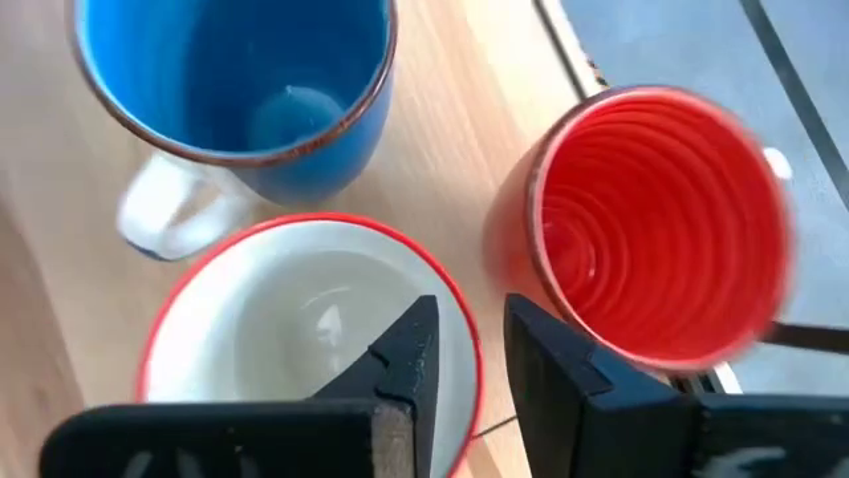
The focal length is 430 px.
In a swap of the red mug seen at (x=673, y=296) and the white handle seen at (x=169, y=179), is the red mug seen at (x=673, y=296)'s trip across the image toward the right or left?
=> left
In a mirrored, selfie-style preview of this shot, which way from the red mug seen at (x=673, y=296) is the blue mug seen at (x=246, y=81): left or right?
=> right
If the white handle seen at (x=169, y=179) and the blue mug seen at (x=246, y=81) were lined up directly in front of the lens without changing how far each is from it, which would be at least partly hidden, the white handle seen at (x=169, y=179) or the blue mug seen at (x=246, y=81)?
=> the blue mug
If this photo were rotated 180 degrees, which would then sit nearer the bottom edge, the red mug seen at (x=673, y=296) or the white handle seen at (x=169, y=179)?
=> the white handle
